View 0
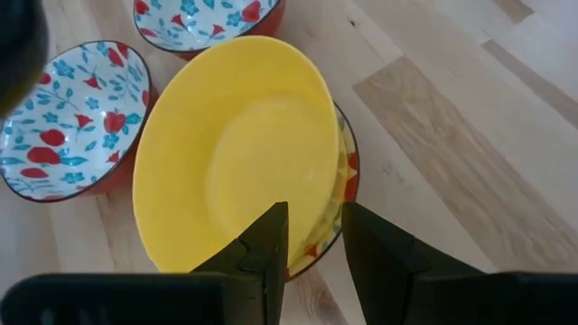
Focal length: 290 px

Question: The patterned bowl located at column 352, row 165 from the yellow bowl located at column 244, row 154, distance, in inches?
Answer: approximately 3 inches

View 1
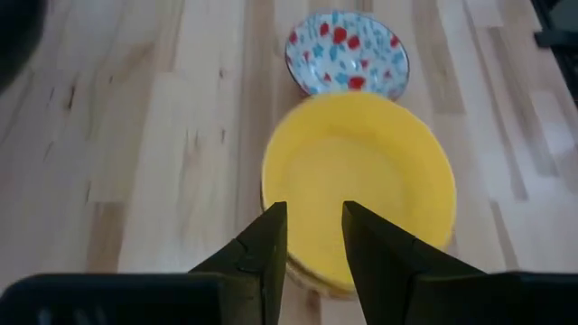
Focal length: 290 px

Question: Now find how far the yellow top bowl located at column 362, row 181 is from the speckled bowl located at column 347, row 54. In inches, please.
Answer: approximately 7 inches

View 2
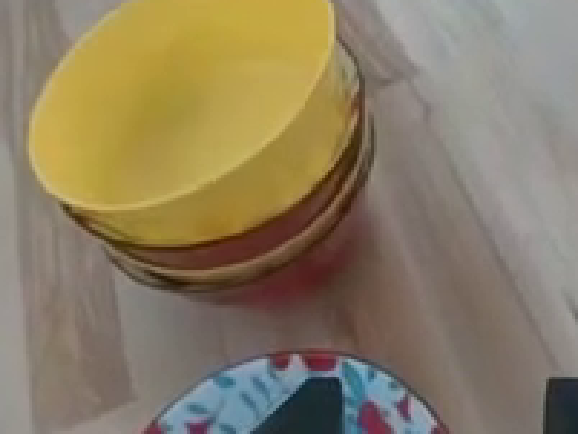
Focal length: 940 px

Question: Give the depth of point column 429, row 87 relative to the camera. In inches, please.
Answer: approximately 18 inches

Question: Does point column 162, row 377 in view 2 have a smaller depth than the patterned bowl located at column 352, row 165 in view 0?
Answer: no

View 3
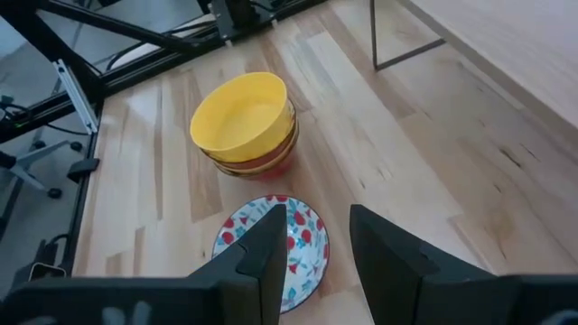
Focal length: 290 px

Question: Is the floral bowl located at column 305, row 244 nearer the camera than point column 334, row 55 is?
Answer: yes

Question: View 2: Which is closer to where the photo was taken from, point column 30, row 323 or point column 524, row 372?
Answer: point column 524, row 372

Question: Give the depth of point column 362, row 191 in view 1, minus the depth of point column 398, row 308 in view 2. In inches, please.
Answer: -7 inches

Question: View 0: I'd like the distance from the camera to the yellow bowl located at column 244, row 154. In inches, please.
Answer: approximately 7 inches

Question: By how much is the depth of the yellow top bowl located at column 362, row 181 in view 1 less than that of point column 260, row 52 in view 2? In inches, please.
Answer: 7 inches

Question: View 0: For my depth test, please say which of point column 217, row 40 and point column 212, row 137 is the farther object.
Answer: point column 217, row 40

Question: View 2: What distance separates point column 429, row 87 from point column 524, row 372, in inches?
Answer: approximately 6 inches

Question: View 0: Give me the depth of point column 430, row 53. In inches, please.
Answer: approximately 8 inches

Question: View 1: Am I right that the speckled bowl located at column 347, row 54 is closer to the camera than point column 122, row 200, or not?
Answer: no

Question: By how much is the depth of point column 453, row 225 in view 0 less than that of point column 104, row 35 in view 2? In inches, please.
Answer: 8 inches

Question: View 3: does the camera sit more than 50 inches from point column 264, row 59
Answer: no

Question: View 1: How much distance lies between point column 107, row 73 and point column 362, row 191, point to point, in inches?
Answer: approximately 12 inches

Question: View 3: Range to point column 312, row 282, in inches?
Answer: approximately 11 inches

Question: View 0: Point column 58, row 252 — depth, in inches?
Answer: approximately 9 inches

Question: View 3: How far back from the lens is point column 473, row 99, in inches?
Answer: approximately 15 inches

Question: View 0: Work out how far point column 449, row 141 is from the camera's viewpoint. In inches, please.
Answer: approximately 7 inches

